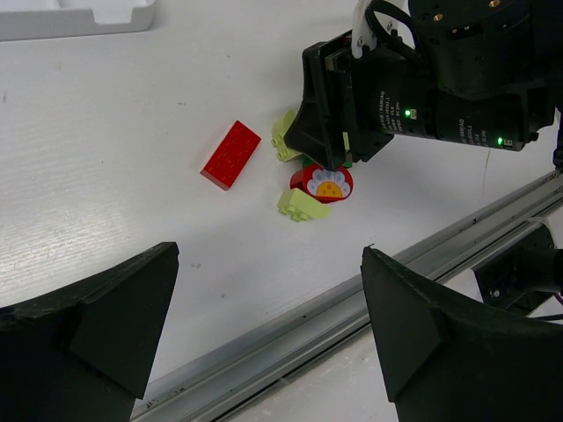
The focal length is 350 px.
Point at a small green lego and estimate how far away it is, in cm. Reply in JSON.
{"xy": [296, 204], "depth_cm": 35.2}
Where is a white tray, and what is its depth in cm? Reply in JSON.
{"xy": [26, 19], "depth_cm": 27.2}
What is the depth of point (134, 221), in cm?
31.3
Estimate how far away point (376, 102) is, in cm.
25.2
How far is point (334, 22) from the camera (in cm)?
43.5
